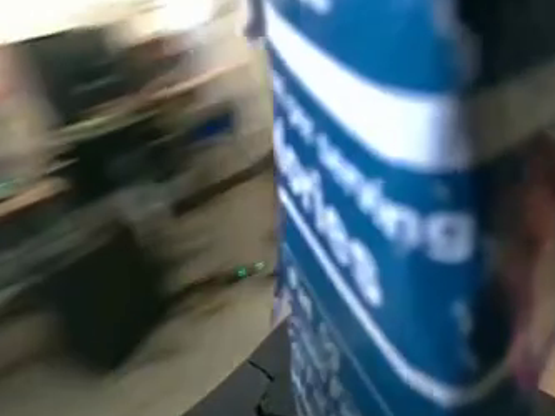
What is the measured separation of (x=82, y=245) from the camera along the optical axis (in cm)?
307.7

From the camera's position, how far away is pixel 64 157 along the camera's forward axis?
3180 millimetres

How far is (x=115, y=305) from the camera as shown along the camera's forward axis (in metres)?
2.952

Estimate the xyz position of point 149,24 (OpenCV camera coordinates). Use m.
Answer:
(-0.840, -1.212, 3.632)

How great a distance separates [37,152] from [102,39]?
0.845 meters

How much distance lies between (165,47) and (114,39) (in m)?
0.369

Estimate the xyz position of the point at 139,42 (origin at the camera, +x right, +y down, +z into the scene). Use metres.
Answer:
(-0.893, -1.075, 3.580)

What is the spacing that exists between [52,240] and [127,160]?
71.6cm

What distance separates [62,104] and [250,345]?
1.805 meters

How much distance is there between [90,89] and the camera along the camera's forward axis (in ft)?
10.943

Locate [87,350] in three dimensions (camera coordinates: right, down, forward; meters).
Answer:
(-0.981, 0.740, 2.826)

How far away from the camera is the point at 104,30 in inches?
134.41

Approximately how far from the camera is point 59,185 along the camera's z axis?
3155mm

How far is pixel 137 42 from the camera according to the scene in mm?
3570

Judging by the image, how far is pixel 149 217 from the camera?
346.4 cm

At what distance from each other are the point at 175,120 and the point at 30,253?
1.315m

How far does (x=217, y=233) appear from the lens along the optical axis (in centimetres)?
402.9
